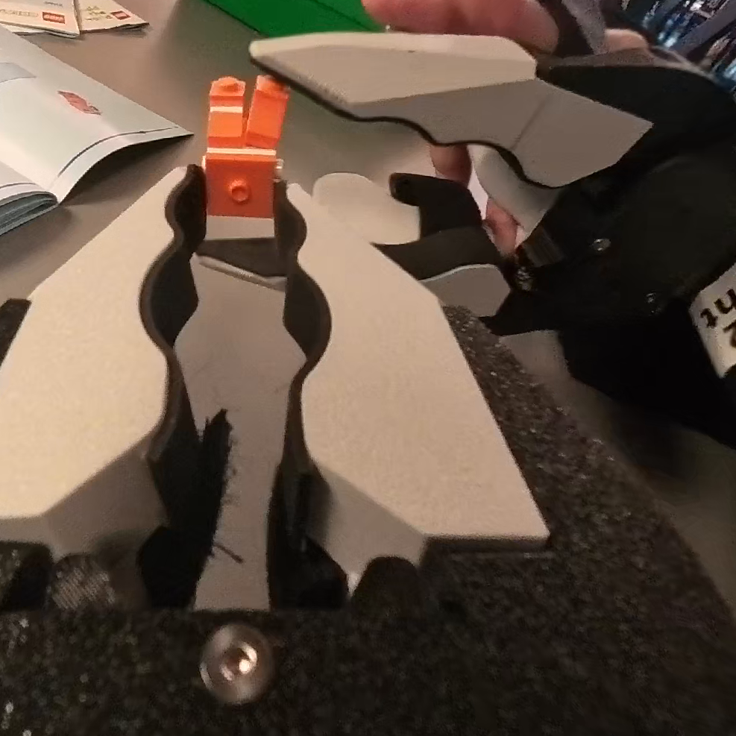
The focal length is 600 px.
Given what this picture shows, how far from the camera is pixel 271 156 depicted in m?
0.127

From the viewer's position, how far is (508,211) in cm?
20.8

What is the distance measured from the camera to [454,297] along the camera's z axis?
202 mm

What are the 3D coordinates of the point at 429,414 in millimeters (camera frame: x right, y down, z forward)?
(7, 5, 83)

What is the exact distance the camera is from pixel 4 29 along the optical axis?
12.04 inches

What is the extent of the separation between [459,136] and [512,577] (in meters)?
0.109

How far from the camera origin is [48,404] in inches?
2.86

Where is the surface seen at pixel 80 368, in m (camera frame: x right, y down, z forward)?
(-0.040, 0.000, 0.078)

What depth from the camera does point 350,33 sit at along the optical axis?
0.128 m

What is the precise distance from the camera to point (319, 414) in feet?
0.262

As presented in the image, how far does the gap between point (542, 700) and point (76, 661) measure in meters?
0.038

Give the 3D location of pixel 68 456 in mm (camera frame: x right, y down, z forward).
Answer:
(-35, 10, 68)

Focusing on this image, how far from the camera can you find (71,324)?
0.083 meters

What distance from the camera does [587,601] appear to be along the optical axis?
70 millimetres
